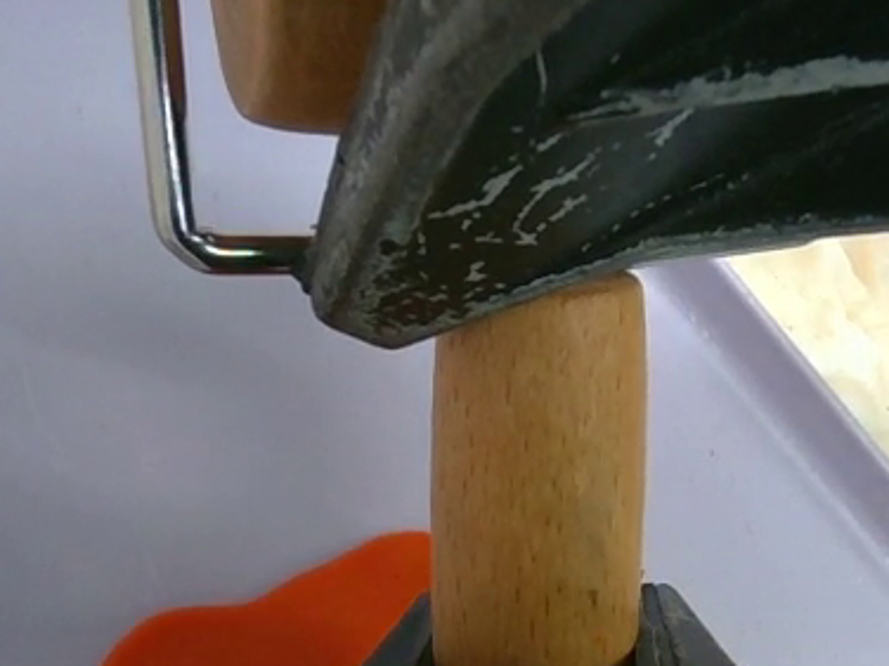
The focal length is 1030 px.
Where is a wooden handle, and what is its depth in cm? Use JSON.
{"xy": [542, 367], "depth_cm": 10.1}
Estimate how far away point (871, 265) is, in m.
0.233
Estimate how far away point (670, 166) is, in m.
0.077
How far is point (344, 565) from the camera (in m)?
0.173
